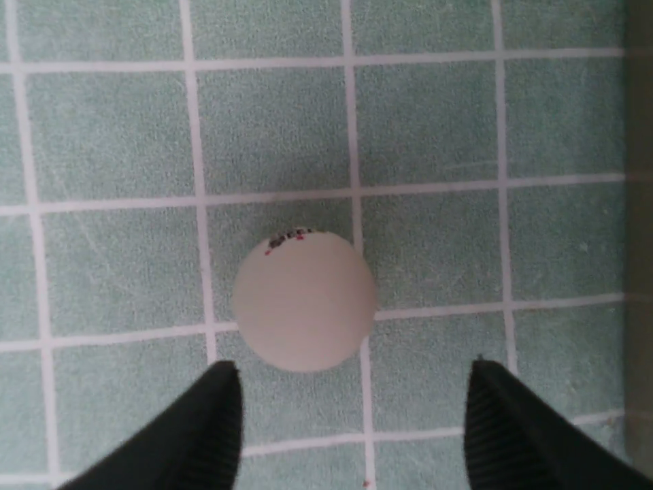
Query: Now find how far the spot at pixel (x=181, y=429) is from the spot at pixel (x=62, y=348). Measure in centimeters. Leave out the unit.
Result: 11.2
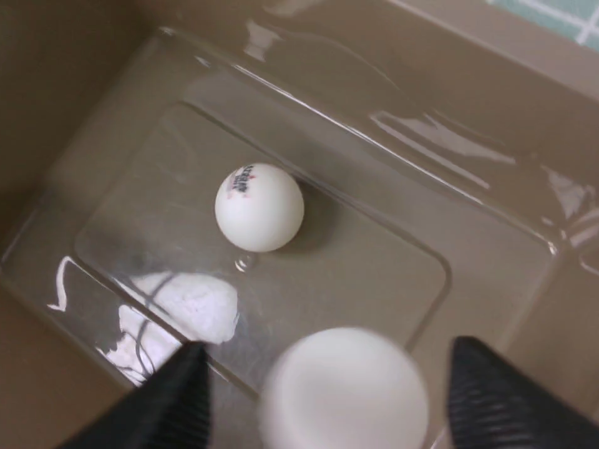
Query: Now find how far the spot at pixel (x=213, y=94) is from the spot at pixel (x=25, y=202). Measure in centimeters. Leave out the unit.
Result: 11.3
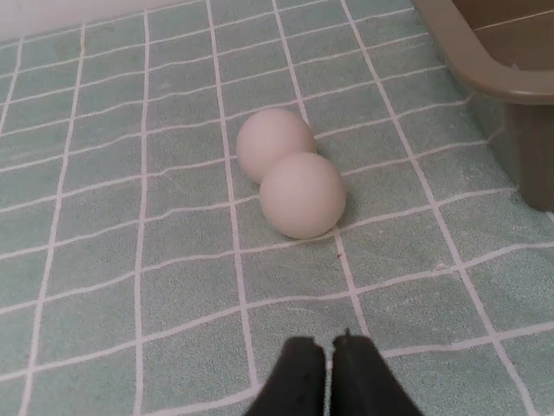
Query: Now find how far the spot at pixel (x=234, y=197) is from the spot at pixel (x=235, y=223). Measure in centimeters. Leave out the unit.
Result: 2.1
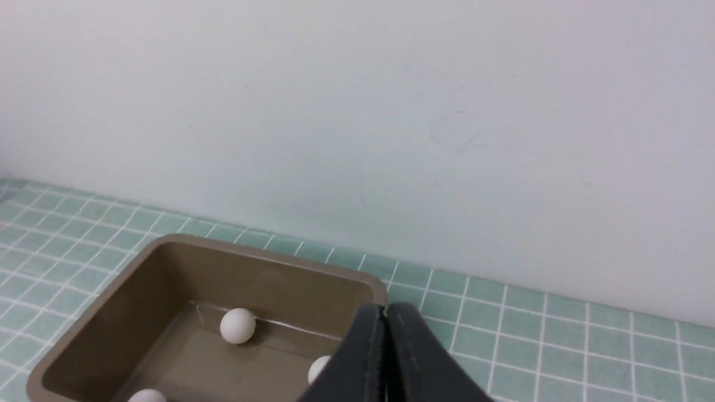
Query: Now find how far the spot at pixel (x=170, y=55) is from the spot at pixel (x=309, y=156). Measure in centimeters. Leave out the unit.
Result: 19.1
